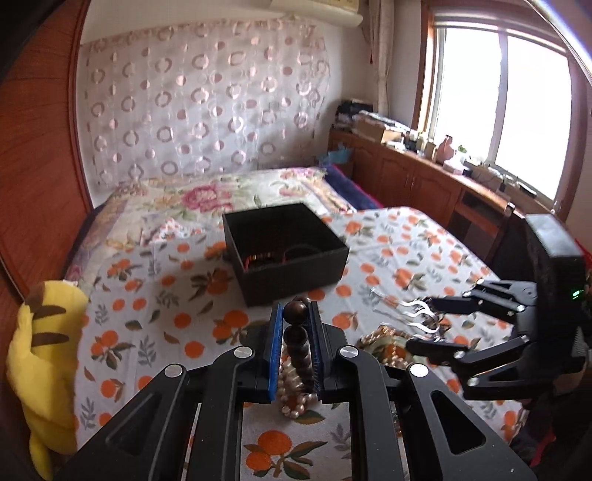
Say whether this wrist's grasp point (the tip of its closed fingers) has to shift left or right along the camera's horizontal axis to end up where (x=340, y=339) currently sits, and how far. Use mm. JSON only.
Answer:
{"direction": "right", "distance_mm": 18}

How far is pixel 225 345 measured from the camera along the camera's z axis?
212mm

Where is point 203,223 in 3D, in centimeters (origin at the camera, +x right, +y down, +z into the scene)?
(-38.6, -12.0, 89.7)

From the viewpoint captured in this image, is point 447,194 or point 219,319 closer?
point 219,319

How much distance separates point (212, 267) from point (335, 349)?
25.8cm

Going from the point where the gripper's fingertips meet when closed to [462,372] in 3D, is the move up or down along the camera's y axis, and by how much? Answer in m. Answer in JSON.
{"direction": "down", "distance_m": 0.051}

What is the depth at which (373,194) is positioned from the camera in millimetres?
1811

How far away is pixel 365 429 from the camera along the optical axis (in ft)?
0.136

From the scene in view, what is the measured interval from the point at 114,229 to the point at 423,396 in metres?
1.035

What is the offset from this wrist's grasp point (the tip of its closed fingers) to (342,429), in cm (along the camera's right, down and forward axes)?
(4.1, 12.0, 2.1)

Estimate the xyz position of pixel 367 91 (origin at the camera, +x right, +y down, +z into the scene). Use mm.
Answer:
(750, -1680, 1872)

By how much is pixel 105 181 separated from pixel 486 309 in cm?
243.7

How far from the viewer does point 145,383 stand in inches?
6.30

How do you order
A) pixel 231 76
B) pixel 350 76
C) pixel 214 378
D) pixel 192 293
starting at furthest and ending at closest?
pixel 350 76, pixel 231 76, pixel 192 293, pixel 214 378

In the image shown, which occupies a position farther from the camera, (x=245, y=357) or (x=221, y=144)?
(x=221, y=144)

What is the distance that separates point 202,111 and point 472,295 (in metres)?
2.106

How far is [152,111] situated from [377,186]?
2020 mm

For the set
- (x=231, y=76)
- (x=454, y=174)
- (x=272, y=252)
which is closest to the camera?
(x=272, y=252)

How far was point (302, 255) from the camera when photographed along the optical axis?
0.331 m

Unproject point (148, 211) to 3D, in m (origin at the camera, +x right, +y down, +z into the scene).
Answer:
(-0.700, -0.193, 0.912)

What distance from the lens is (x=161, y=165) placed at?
168.4 centimetres

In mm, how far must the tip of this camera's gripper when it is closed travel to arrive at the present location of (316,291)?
155

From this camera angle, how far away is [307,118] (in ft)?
6.392

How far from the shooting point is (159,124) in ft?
4.781

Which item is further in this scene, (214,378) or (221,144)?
(221,144)

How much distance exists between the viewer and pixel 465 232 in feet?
4.515

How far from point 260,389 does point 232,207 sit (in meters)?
1.020
